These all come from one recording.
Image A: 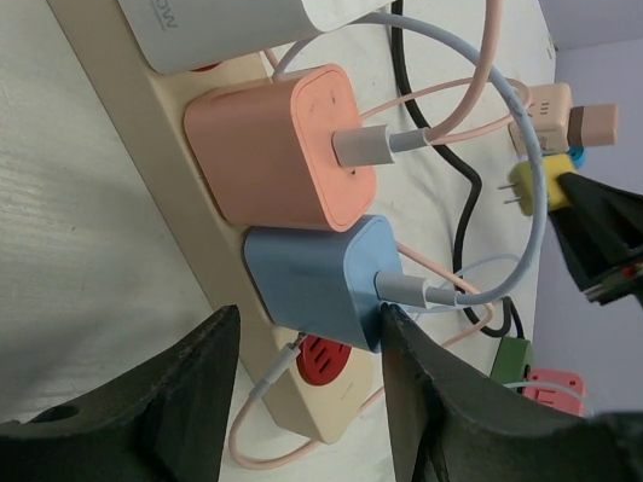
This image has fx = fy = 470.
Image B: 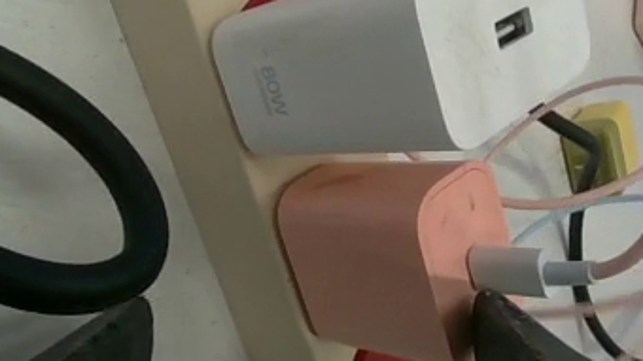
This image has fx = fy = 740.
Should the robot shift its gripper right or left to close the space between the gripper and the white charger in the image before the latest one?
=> left
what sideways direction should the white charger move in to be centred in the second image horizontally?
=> left
